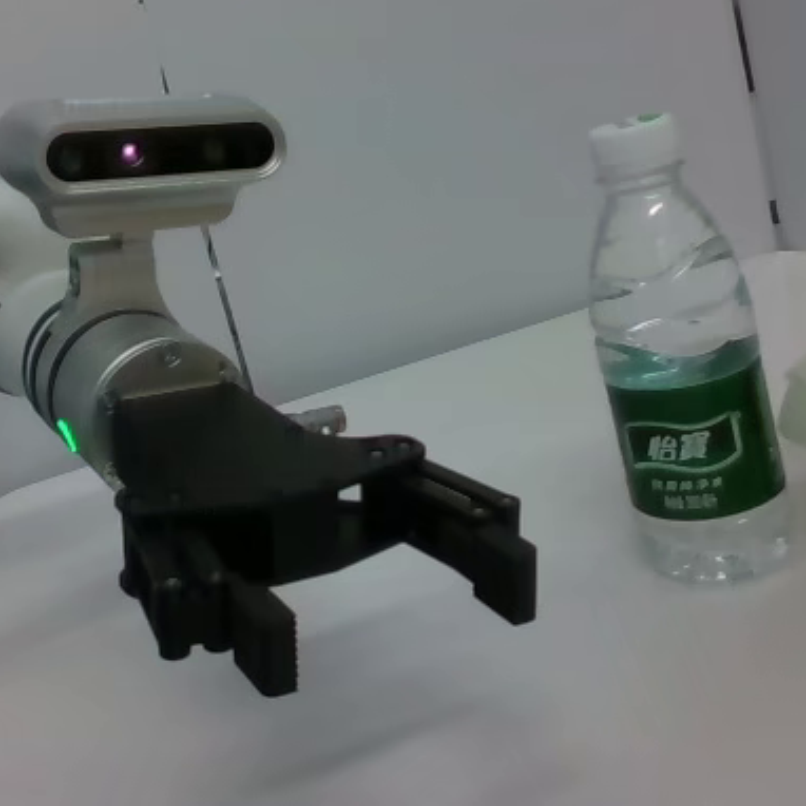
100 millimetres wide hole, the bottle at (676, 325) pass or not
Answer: yes
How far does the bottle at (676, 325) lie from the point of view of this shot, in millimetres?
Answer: around 466 millimetres
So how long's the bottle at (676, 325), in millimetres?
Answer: around 177 millimetres
